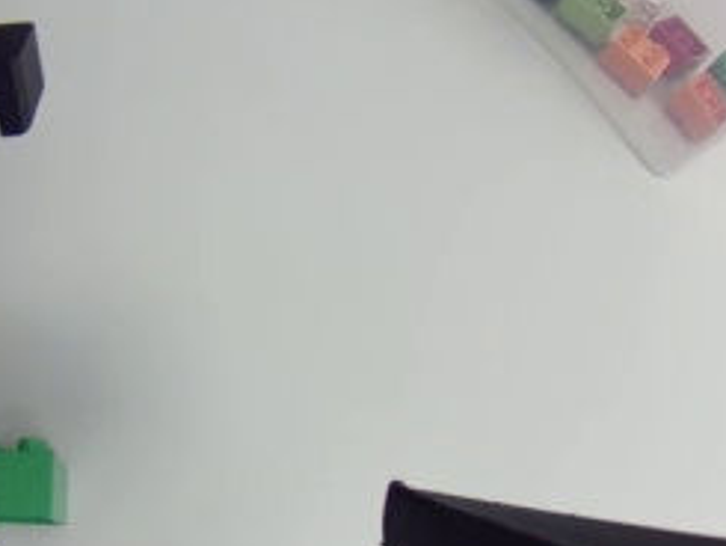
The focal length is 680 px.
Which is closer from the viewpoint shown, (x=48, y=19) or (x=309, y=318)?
(x=309, y=318)

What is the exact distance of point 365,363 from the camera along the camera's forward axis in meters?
0.244

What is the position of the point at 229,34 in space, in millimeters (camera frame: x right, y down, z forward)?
(-57, -112, 296)

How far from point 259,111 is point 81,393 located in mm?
140

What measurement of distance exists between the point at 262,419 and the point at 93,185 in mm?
111

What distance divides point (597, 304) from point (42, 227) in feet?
0.761

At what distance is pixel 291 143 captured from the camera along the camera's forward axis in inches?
10.91

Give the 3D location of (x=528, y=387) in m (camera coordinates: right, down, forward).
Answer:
(0.067, 0.043, 0.259)

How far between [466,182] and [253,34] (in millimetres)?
118

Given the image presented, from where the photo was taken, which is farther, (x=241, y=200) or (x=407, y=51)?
(x=407, y=51)

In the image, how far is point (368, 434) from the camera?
0.762 ft

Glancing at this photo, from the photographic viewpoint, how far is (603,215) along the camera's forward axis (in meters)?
0.311

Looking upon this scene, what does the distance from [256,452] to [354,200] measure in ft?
0.358

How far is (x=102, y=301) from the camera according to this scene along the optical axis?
22.5cm

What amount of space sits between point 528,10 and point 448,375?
216mm

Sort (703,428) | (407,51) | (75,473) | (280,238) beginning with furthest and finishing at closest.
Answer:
1. (407,51)
2. (703,428)
3. (280,238)
4. (75,473)

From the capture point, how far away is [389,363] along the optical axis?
24.6 centimetres

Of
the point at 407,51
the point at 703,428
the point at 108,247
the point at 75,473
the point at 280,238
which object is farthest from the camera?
the point at 407,51

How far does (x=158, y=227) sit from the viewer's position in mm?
244

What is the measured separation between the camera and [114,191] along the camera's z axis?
0.805 feet

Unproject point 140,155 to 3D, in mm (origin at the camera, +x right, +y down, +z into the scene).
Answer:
(-87, -48, 255)

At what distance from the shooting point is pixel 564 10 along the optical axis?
328 mm

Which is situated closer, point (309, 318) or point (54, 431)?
point (54, 431)
